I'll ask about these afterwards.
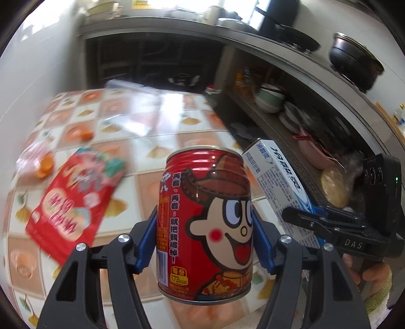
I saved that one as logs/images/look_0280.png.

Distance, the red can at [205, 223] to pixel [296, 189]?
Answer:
5.4 inches.
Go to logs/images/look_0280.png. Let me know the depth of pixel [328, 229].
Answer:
3.9 inches.
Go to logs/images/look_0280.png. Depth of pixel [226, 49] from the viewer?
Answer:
31.9 inches.
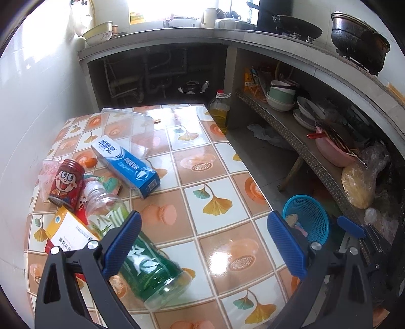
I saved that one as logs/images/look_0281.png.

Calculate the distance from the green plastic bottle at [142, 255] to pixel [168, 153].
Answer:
9.5 inches.
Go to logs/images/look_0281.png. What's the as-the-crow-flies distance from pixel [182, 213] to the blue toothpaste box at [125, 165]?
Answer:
5.4 inches.
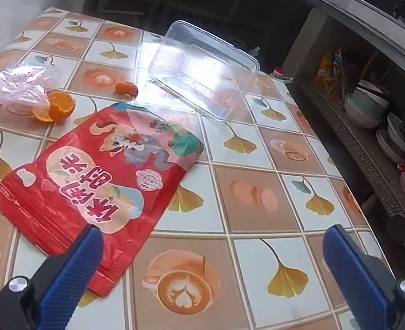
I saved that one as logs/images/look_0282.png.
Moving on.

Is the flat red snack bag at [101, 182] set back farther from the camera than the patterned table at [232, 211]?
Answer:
Nope.
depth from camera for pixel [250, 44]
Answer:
54.6 inches.
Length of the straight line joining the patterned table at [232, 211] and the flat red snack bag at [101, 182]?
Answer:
5.4 inches.
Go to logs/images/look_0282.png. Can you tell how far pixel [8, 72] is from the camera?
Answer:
9.9 inches.
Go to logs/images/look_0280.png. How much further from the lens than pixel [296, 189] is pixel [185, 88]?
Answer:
36.4 inches.
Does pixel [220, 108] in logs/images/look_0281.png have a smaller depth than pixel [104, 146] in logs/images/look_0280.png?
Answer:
Nope.
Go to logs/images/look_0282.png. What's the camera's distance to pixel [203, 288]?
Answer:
8.4 inches.
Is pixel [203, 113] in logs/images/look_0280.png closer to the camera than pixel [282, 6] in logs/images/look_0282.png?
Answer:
Yep.
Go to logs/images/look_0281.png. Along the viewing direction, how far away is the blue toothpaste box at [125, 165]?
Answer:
10.6 inches.
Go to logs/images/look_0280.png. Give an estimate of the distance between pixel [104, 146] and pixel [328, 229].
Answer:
14.9 inches.
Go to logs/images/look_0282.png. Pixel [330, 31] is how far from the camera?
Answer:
37.3 inches.
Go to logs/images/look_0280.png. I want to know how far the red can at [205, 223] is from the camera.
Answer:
2.9 inches.
